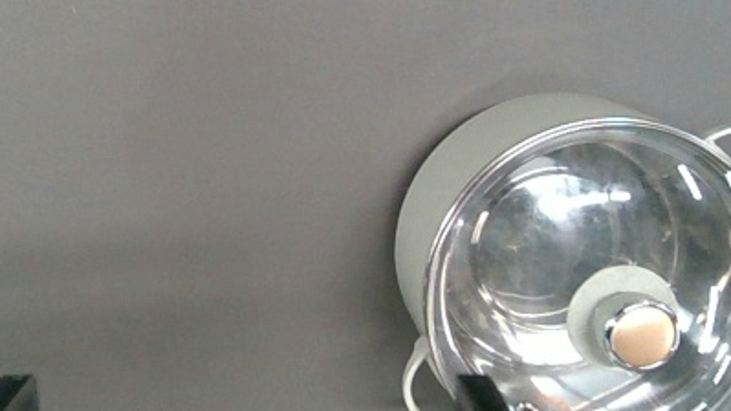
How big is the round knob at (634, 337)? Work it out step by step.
True size ≈ 4.2 cm
Opposite edges: (607, 343), (676, 329)
Apparent size = √((676 - 607)² + (343 - 329)²) = 70 px
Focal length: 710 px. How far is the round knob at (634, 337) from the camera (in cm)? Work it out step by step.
Distance = focal length · true size / apparent size = 710 · 4.2 / 70 = 42.6 cm
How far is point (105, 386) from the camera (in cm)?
62.6
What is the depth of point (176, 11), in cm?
56.8
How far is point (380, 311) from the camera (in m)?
0.613
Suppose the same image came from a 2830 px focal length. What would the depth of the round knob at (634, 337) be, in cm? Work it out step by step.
Distance = focal length · true size / apparent size = 2830 · 4.2 / 70 = 169.8 cm
